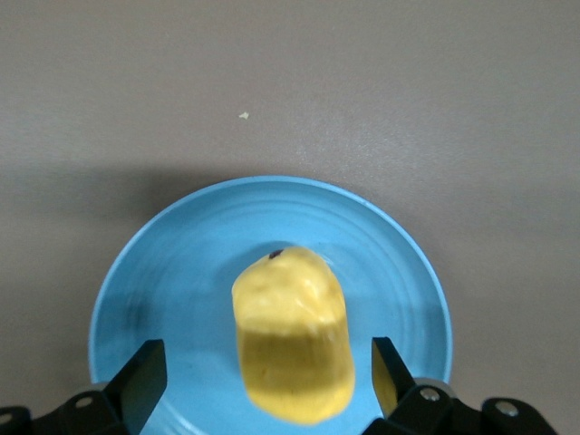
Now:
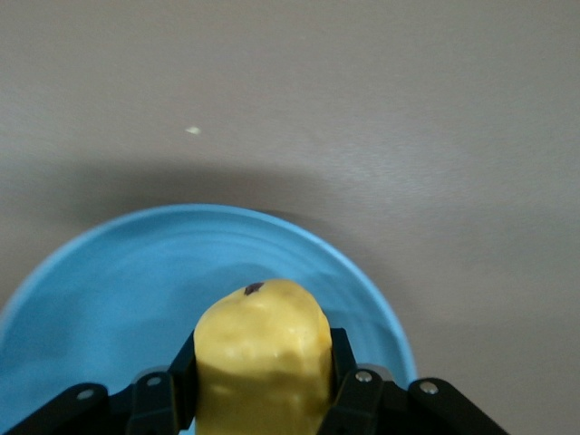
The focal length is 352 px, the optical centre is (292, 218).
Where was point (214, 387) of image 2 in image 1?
moved
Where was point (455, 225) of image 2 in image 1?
[473, 182]
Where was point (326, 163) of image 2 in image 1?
[360, 136]
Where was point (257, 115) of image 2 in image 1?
[298, 99]
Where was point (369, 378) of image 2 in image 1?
on the gripper
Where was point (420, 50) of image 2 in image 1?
[435, 33]
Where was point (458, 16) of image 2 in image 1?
[466, 1]
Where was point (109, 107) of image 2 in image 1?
[170, 100]
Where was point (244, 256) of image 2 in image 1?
[295, 221]
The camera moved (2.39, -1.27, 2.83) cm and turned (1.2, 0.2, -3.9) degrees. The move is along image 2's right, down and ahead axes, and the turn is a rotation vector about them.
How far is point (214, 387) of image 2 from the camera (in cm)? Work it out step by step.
Same point in image 1: it moved, so can't triangulate
Estimated depth ≈ 12.0 cm
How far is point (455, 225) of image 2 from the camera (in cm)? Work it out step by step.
Same point in image 1: (473, 182)
Lens distortion: small
Corrected for the turn = (473, 182) rotated by (-1.2, -0.2, 3.9) degrees = (473, 202)
Shift in y = 202 - 225 = -23 px
Pixels from centre = 202 - 218 = -16 px
Depth = (focal length · move down - pixels from centre · move ahead) / shift = (352 · (-1.27) - (-16) · 2.83) / (-23) = (-447.04 - (-45.28)) / (-23) = -401.76 / (-23) = 17.5 cm
